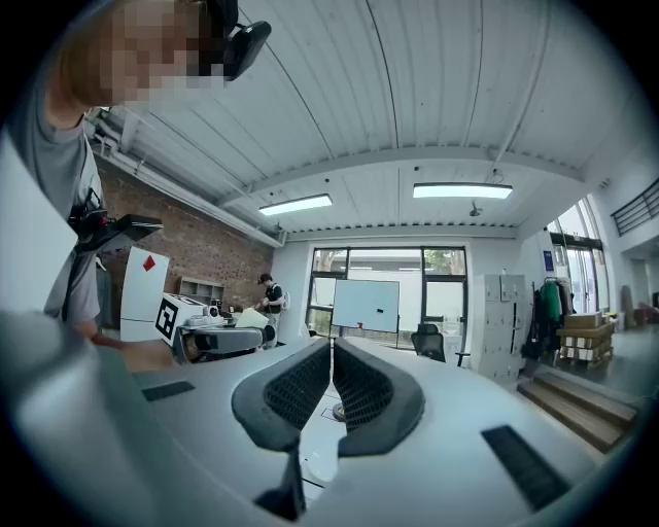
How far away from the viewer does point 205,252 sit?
247.6 cm

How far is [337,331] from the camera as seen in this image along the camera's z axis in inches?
133.92

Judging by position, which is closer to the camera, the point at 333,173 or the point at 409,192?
the point at 333,173

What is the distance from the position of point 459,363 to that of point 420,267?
2038 millimetres

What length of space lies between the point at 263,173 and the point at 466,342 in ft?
15.206

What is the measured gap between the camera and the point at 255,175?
6.567ft

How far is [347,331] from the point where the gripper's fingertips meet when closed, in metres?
3.503

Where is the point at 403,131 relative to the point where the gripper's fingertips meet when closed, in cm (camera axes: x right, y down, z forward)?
(71.7, -132.6, 105.1)

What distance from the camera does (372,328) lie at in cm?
257.1

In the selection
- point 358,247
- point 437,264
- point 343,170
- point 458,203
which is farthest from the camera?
point 358,247

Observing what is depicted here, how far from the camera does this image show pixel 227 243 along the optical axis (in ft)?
9.540

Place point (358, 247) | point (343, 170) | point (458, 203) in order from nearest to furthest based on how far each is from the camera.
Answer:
point (343, 170)
point (458, 203)
point (358, 247)

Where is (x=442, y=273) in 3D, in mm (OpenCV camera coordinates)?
(2372, 229, 2864)

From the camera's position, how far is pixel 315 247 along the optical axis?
406.8cm

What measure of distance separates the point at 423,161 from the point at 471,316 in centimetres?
293.2

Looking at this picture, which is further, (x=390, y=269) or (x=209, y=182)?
(x=390, y=269)

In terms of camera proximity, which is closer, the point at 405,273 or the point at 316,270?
the point at 405,273

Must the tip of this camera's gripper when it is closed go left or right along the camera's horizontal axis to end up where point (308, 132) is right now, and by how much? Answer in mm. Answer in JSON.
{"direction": "left", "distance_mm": 213}

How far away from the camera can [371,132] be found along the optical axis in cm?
124.8

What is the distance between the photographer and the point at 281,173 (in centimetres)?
194.3

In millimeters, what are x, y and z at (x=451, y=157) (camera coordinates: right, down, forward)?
(1192, -1025, 1119)

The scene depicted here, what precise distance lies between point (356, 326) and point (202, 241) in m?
3.269

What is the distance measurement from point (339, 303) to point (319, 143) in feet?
8.337

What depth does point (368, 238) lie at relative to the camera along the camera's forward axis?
3.452 m

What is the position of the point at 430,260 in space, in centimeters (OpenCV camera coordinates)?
(216.8, -3.2, 299.6)

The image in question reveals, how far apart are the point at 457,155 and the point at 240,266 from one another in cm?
408.2

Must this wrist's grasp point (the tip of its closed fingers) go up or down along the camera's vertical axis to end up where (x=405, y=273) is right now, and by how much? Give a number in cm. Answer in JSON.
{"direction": "down", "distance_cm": 18.1}
